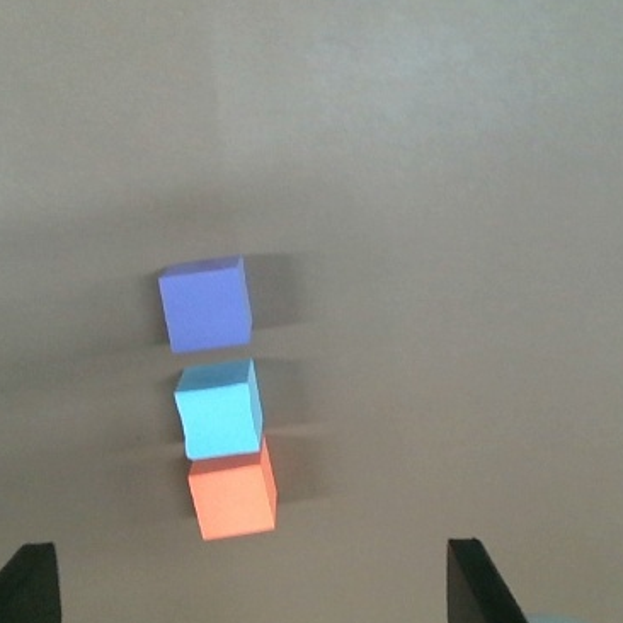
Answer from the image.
Question: Going 56 centimetres along the direction the fingers point: short of the blue block seen at (218, 402) still? Return a boolean.
Answer: false

Question: Left or right of the gripper: the orange block seen at (234, 491)?
Answer: left

Question: Determine the axial distance between the fingertips and the orange block seen at (234, 491).
Answer: 37.2 centimetres

Question: In the left-right direction, how far is the blue block seen at (218, 402) from the fingers?
Answer: 4.9 centimetres left

